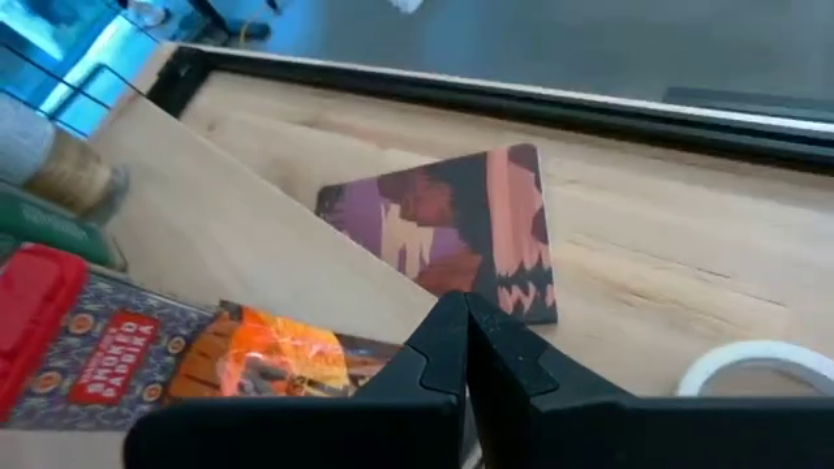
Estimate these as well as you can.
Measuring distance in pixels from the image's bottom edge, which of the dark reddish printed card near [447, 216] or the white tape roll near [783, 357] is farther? the dark reddish printed card
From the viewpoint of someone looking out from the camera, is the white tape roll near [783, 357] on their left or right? right
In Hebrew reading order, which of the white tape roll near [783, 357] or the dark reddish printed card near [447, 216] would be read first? the white tape roll
